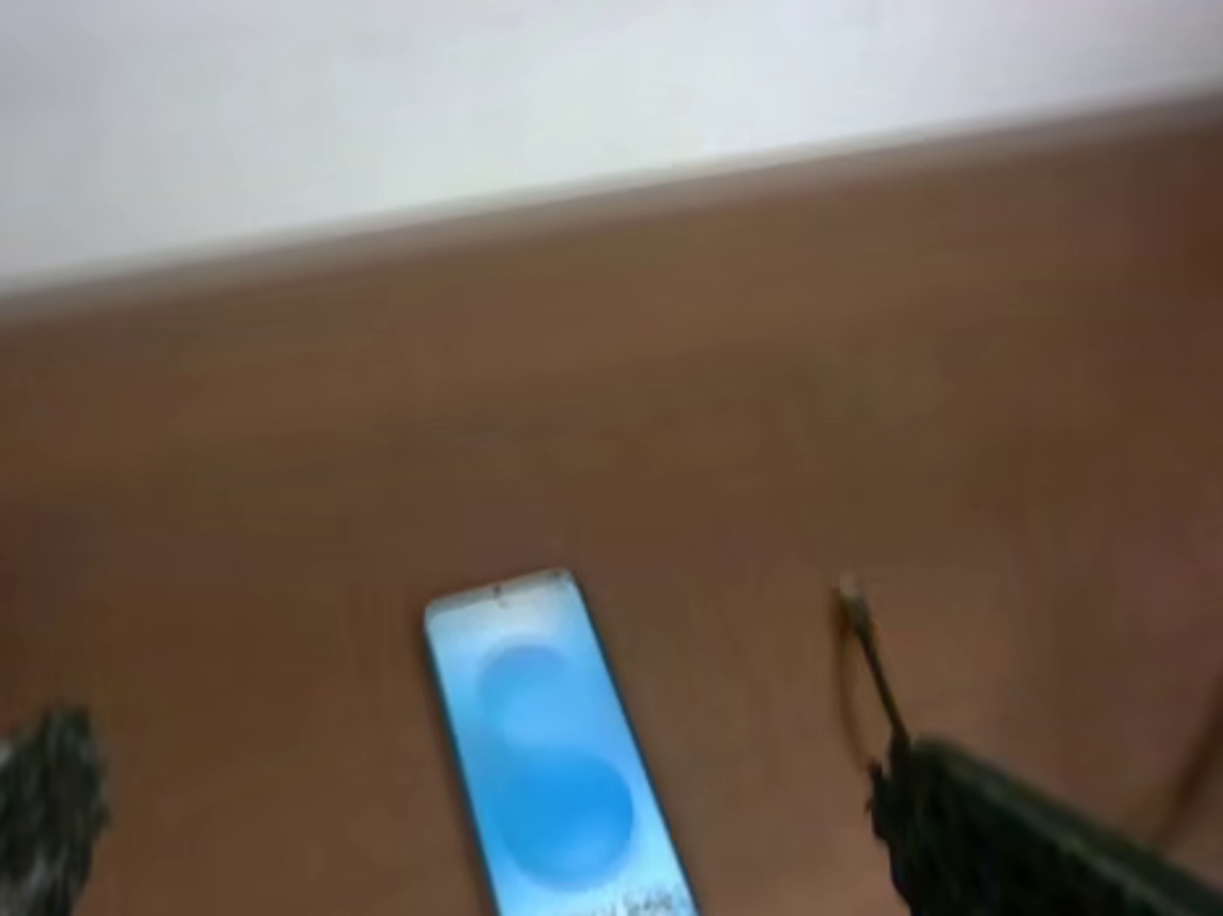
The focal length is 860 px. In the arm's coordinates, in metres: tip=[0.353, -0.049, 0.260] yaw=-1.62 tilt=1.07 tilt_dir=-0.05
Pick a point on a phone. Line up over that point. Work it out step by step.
Phone: at (576, 843)
Where the gripper would land: below the picture
Gap right in the picture ≈ 0.028 m
Gap up in the picture ≈ 0.046 m
Picture right, in the arm's axes = (cos(yaw), sin(yaw)) = (cos(-1.62), sin(-1.62)) = (-0.049, -0.999)
Picture up, in the arm's axes = (-sin(yaw), cos(yaw)) = (0.999, -0.049)
Move = gap right × picture right + gap up × picture up = 0.028 × (-0.049, -0.999) + 0.046 × (0.999, -0.049) = (0.045, -0.030) m
Goal = tip + move = (0.353, -0.049) + (0.045, -0.030) = (0.398, -0.079) m
Length of the move = √(0.045² + (-0.030)²) = 0.054 m
Lined up before the move (within 0.02 m)? 0.054 ≥ 0.02, so no
